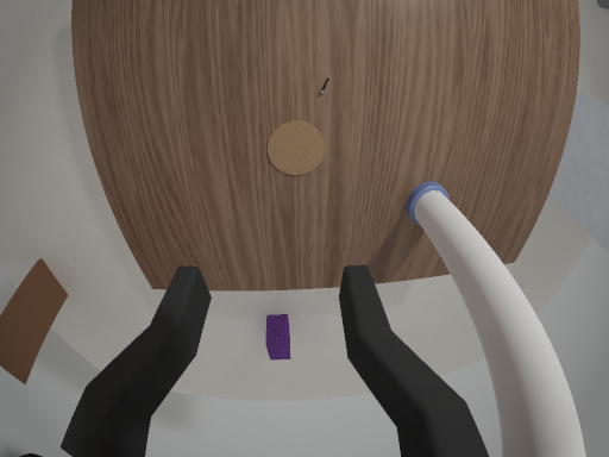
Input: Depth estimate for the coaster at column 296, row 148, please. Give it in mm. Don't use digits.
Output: three hundred fifty-seven millimetres
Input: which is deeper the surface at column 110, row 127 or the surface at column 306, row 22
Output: the surface at column 110, row 127
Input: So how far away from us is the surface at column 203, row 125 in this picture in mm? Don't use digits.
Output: three hundred twenty-seven millimetres
